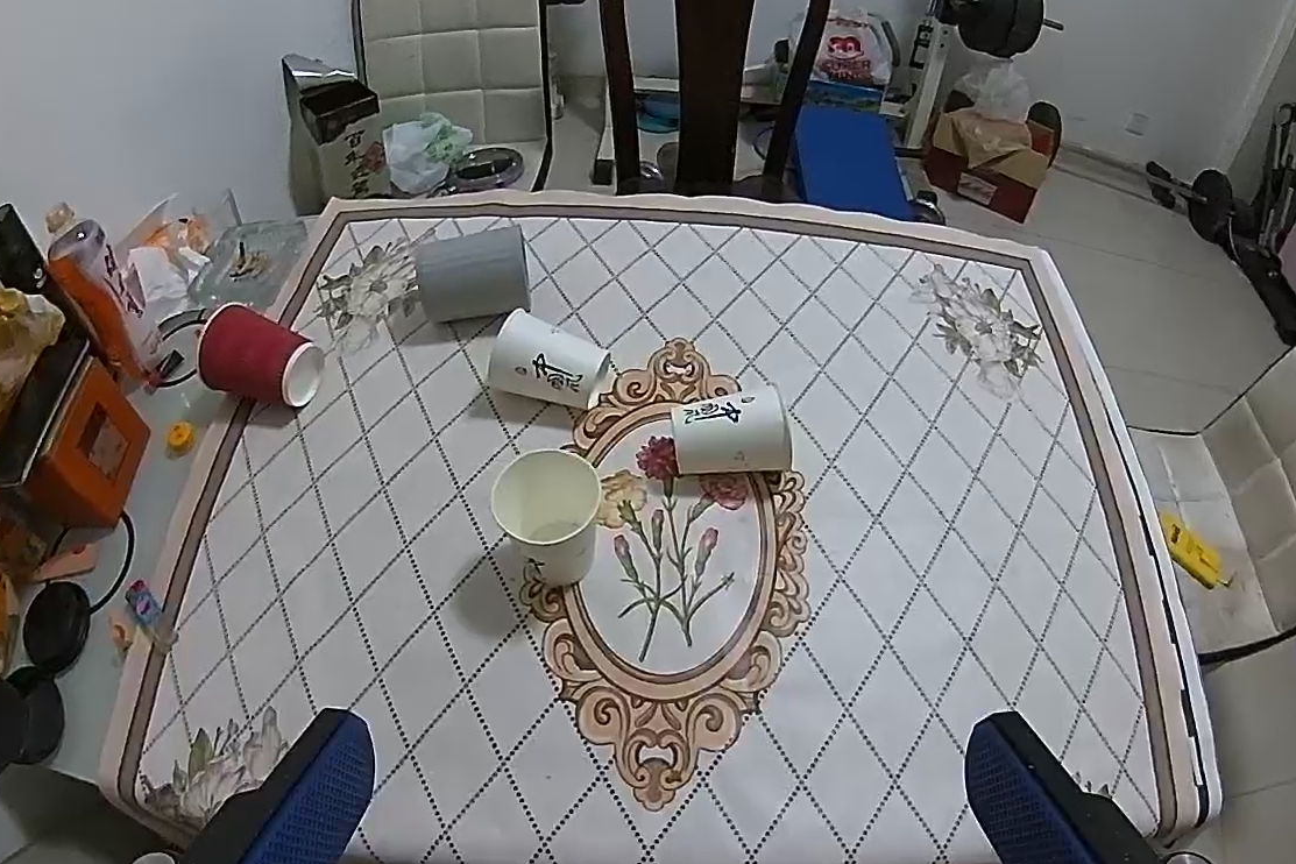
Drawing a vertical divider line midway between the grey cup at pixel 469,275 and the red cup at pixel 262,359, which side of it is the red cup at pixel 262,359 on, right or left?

Left.

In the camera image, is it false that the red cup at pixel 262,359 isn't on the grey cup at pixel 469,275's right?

No.

